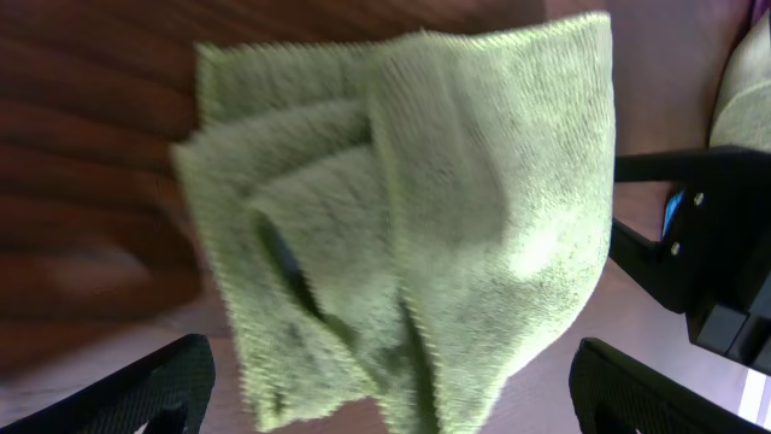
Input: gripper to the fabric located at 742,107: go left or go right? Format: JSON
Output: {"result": "right"}
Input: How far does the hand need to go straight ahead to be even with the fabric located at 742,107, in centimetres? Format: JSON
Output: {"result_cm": 27.9}
